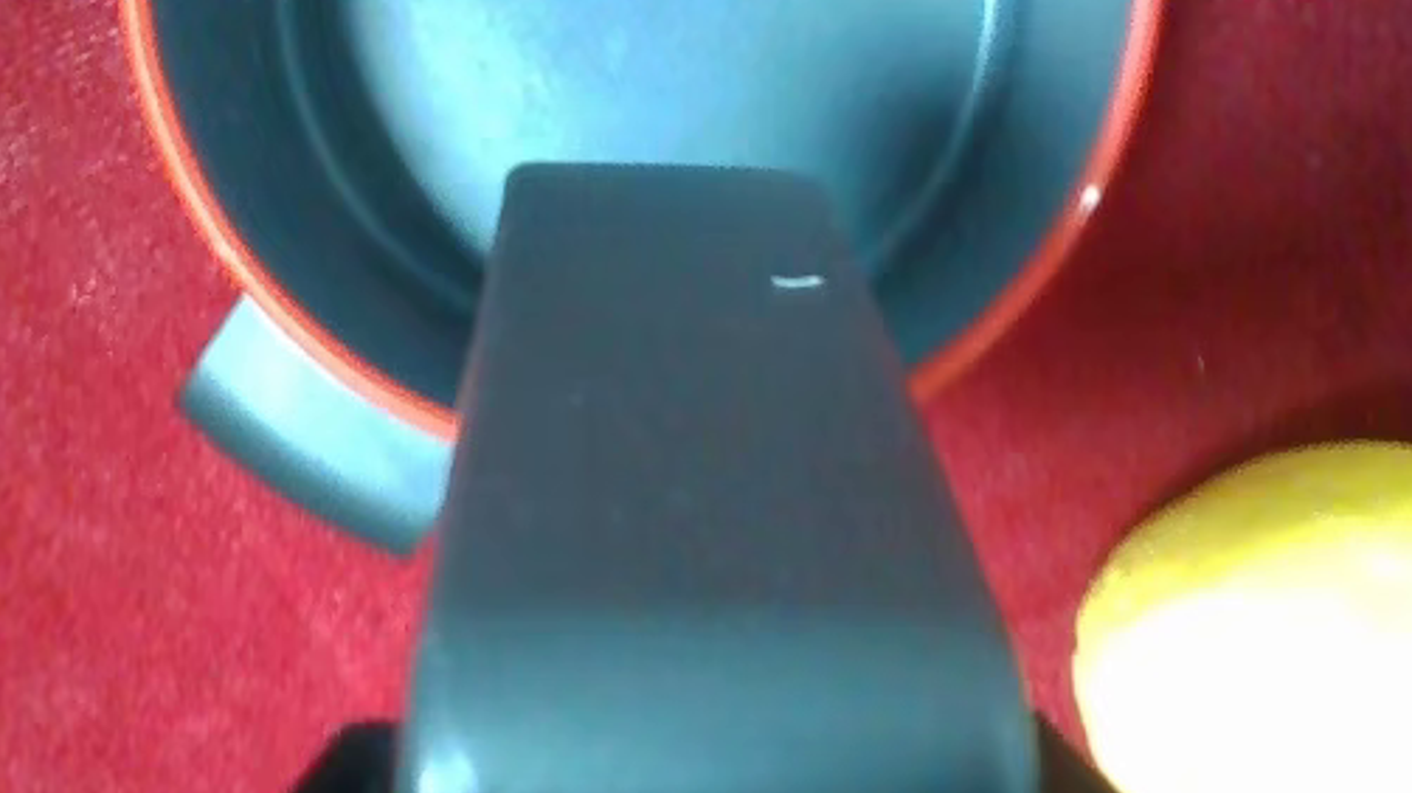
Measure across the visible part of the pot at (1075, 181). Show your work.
Physical span ≈ 13.7 cm
Edge pixels: (158, 142), (1123, 142)
Span in the image = 1123 - 158 = 965 px
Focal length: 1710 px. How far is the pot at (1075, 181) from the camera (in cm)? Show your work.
Distance from the camera = focal length × physical span / span in the image = 1710 × 13.7 / 965 = 24.3 cm
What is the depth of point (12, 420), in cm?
32.9
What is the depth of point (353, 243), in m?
0.302
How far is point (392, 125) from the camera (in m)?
0.311
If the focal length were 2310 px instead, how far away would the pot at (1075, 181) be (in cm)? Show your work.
Distance from the camera = focal length × physical span / span in the image = 2310 × 13.7 / 965 = 32.8 cm
